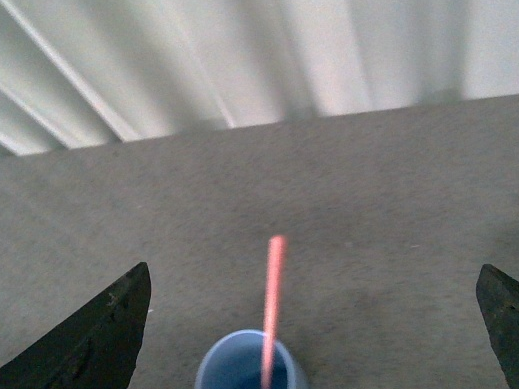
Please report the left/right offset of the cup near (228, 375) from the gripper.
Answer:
Something like 4.6 centimeters to the left.
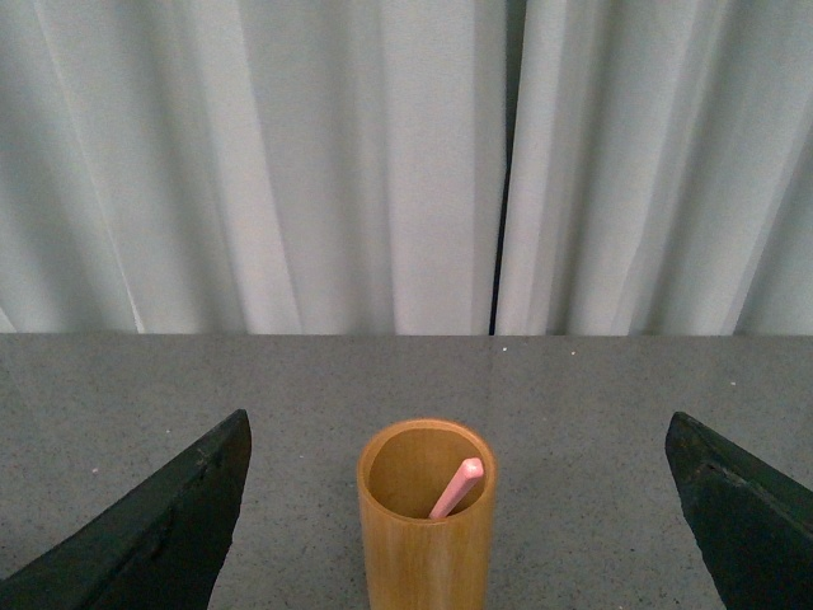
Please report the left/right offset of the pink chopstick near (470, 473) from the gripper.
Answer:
Something like 1.7 centimeters to the right.
